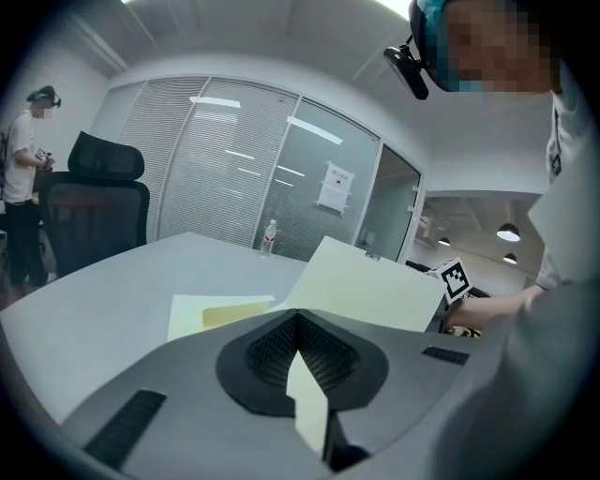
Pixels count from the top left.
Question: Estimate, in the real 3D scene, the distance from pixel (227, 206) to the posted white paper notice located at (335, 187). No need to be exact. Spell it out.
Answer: one hundred ten centimetres

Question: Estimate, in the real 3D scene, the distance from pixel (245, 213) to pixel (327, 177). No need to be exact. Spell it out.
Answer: ninety-one centimetres

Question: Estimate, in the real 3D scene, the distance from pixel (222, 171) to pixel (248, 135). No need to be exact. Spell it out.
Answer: forty-four centimetres

